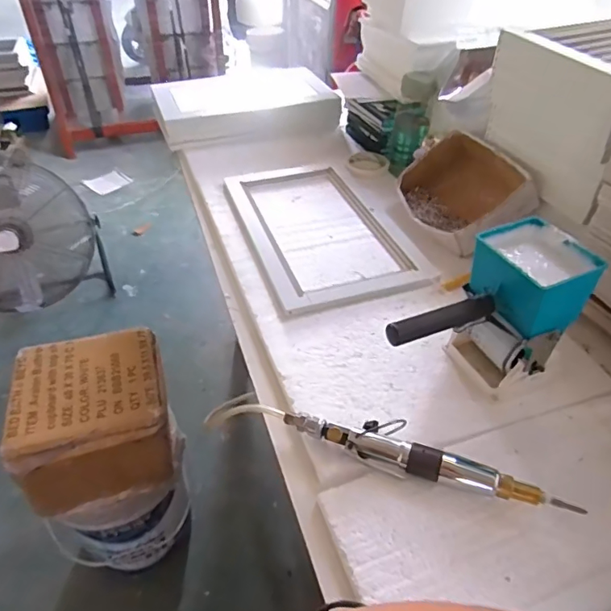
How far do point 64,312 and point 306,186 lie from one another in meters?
1.399

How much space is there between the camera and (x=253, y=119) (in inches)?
48.46

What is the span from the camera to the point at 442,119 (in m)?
1.005

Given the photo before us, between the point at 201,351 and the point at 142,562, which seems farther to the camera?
the point at 201,351

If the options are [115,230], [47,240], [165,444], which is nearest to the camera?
[165,444]

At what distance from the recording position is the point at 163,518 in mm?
1152

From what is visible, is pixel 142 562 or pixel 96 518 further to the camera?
pixel 142 562

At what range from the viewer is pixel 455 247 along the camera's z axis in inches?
32.06

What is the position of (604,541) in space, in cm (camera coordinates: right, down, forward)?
(29.3, 23.1, 48.4)

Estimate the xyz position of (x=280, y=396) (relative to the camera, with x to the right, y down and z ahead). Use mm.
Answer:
(-32, 115, 627)

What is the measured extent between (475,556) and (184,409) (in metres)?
1.353

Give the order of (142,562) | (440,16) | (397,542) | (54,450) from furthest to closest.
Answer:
(440,16) → (142,562) → (54,450) → (397,542)

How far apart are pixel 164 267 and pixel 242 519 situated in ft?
4.309

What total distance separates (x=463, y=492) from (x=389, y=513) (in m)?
0.085

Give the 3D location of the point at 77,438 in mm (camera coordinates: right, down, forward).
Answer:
(-393, 230, 851)

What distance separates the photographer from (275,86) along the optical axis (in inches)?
54.53

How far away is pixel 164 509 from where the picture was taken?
1147 mm

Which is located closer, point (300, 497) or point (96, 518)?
point (300, 497)

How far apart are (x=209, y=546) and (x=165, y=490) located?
37.9cm

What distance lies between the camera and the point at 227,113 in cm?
120.7

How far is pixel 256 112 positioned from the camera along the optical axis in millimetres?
1226

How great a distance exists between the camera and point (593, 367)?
665mm

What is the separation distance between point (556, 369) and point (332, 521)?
364mm
